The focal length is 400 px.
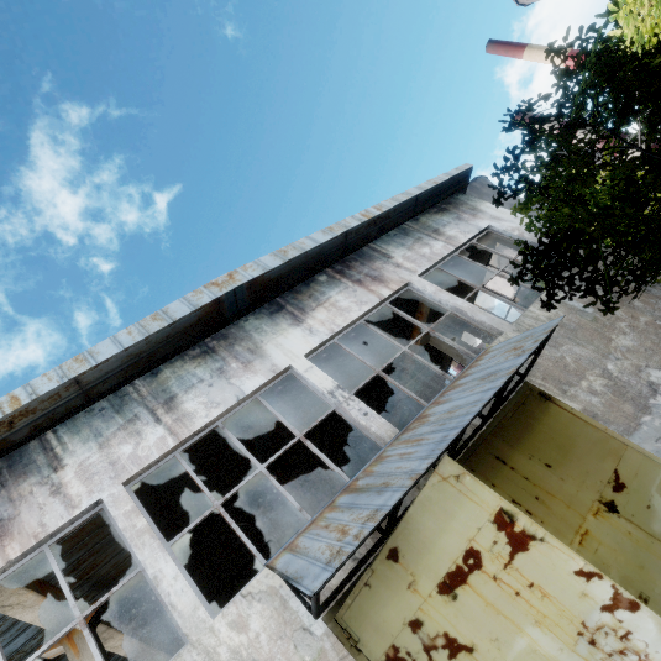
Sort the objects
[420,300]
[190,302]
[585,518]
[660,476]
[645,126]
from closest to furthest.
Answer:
[585,518] → [660,476] → [190,302] → [645,126] → [420,300]

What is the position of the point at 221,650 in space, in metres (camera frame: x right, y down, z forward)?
(-1.38, 4.05, 4.71)

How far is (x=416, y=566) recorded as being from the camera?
441 centimetres

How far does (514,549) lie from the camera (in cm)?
387

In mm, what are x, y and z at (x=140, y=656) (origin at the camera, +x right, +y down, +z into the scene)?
(-5464, 9346, 10536)

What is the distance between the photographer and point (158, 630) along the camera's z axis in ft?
48.3

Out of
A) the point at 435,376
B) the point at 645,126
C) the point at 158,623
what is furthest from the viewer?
the point at 435,376

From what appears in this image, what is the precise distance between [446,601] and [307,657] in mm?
1995

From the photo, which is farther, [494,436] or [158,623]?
[158,623]

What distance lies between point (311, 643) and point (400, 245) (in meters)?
9.64

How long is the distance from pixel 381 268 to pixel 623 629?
8.61 metres

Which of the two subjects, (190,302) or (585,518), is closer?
(585,518)

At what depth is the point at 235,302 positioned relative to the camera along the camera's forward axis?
29.9ft

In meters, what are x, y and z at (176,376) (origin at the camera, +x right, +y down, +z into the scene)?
(-3.18, 0.94, 7.90)

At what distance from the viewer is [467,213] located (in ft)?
43.0

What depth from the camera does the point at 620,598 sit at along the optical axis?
3410 millimetres

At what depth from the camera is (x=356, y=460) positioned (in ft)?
73.5

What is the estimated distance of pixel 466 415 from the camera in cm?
567

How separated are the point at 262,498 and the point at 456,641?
418 inches

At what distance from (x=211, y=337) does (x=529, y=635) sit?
7.31m

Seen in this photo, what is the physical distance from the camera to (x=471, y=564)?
4.09m

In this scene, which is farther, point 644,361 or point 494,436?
point 644,361

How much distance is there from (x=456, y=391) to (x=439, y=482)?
3.08 m
